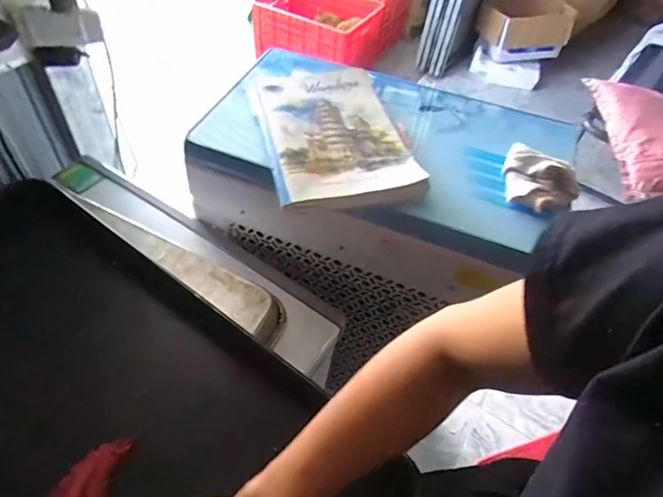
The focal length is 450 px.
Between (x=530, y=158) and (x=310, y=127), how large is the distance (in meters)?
0.27

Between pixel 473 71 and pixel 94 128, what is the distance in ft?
7.56

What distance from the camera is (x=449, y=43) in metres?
2.54

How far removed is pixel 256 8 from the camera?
2437 millimetres

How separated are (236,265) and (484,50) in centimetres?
241.3

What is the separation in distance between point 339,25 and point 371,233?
234.0 centimetres

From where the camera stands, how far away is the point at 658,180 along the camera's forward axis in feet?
5.10

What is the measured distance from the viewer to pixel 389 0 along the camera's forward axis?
8.226 ft

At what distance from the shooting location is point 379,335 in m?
0.74

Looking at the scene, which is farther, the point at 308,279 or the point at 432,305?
the point at 308,279

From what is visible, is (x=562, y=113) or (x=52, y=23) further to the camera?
(x=562, y=113)

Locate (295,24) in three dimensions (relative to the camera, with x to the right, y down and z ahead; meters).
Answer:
(-0.194, -1.179, 2.355)

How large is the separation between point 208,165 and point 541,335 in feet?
1.53

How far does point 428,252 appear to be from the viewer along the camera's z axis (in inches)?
21.88

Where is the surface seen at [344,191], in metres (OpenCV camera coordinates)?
(0.014, -0.064, 0.507)

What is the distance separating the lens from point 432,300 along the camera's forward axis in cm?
62.0

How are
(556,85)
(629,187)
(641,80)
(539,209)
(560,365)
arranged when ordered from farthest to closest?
(556,85)
(641,80)
(629,187)
(539,209)
(560,365)

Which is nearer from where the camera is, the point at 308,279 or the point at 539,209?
the point at 539,209

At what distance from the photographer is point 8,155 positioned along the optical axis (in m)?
0.69

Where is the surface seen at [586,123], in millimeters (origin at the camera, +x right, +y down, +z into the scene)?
(940, -465, 1765)

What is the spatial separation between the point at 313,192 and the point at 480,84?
2.44 m

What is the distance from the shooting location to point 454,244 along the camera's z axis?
52.9 centimetres

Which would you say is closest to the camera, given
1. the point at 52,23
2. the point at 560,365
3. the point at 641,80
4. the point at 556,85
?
the point at 560,365
